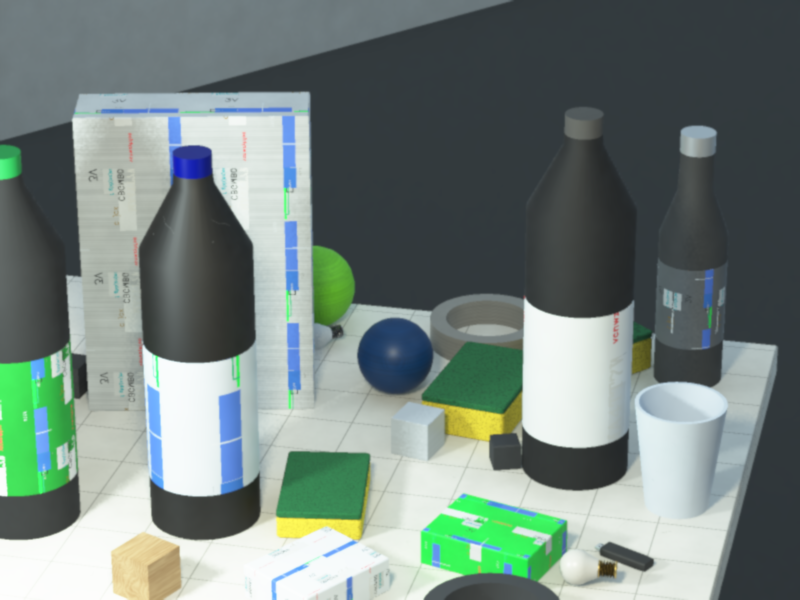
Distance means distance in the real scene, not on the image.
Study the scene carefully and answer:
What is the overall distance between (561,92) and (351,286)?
2.899 meters

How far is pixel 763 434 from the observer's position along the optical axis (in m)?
3.948

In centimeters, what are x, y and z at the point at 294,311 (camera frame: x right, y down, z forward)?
(-9.0, 1.0, 226.4)

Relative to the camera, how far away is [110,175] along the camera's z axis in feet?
7.249

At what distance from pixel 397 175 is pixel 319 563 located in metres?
2.910

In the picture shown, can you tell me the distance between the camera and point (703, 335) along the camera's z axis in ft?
7.588

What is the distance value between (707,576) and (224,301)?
42.6 cm

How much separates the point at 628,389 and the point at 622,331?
0.196 ft

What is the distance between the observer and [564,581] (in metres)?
2.038

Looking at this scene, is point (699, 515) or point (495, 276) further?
point (495, 276)

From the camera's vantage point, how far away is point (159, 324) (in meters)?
2.029

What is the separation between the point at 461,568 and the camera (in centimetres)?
204.5

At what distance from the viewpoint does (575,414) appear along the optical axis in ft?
7.021

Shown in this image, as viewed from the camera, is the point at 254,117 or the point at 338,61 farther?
the point at 338,61

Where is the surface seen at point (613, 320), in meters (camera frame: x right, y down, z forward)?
(0.170, 0.016, 2.114)

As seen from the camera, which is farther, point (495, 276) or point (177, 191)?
point (495, 276)

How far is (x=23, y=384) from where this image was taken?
204.2cm

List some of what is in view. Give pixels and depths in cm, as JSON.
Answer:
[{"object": "bottle", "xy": [578, 314], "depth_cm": 210.3}, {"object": "bulb", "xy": [326, 334], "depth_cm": 240.4}]
